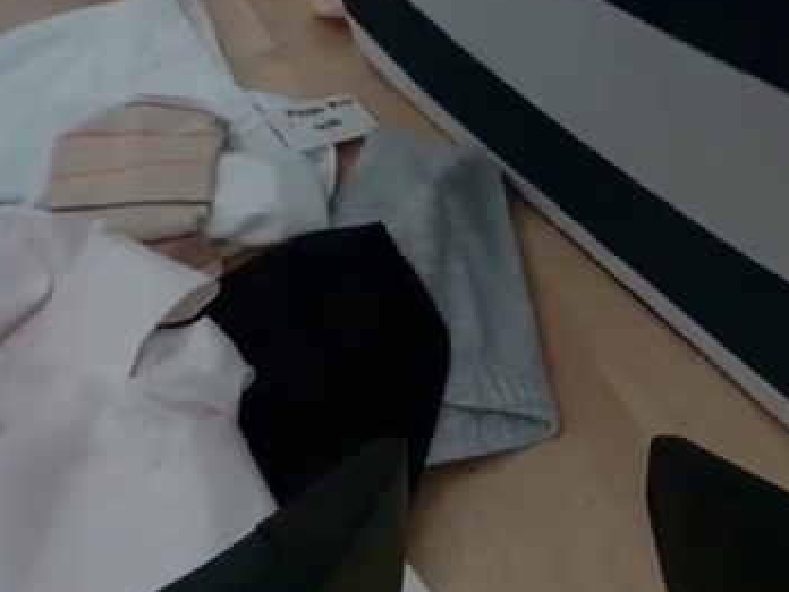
Q1. Distance from the end of the fingers to the pink garment at pixel x=46, y=481, please. (Unit: inches)
A1. roughly 7.4 inches

Q2. Distance from the end of the fingers to the black garment at pixel x=323, y=307, please. (Unit: inches)
A2. roughly 6.9 inches

